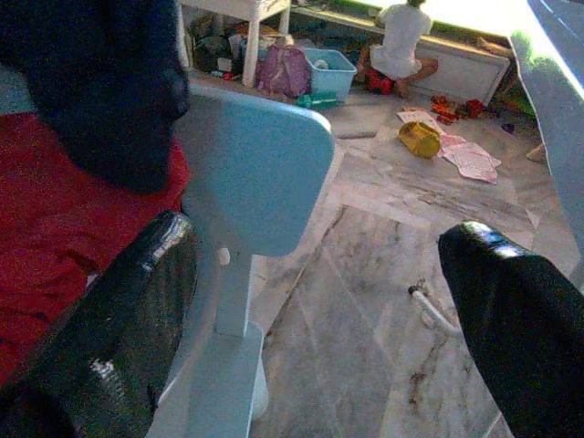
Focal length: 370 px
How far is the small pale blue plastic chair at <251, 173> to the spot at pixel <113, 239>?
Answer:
about 16.0 centimeters
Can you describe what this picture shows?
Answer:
A room with a marble-patterned floor, seen between two black gripper fingers, with pale blue furniture and red and dark fabric up close, and scattered items and a person in a white top at the back.
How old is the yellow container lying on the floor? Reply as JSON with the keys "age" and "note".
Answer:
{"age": null, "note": "The photo can't show how old the yellow container is."}
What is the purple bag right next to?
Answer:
a light blue bin
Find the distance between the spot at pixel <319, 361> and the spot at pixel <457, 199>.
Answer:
about 89.3 centimeters
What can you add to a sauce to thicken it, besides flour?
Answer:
a cornstarch slurry
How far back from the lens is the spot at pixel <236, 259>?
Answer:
about 47.1 centimeters
